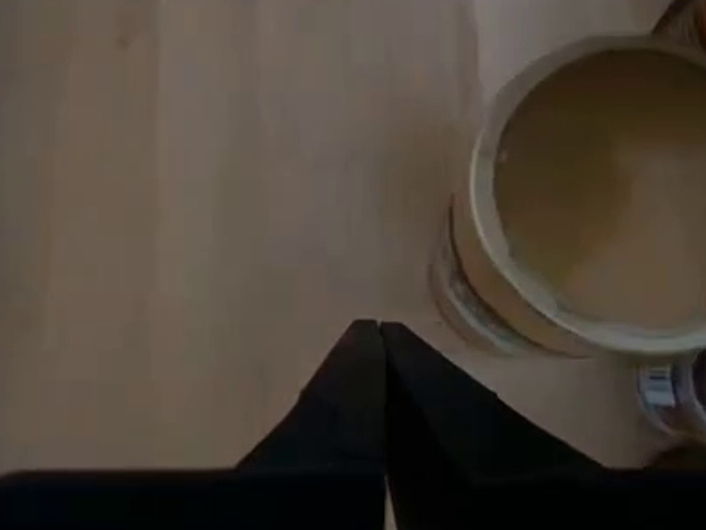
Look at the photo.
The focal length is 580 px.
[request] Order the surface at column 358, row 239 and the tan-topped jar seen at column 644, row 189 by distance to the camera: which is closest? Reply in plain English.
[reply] The tan-topped jar seen at column 644, row 189 is closest.
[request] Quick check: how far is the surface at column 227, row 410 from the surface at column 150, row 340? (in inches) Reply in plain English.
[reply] I get 1.5 inches.
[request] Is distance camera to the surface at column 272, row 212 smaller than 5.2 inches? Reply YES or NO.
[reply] NO
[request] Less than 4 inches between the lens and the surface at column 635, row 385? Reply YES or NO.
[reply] NO
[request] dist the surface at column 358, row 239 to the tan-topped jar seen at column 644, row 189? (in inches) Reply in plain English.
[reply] 4.8 inches or so.
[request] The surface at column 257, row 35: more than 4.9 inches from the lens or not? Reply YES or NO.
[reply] YES
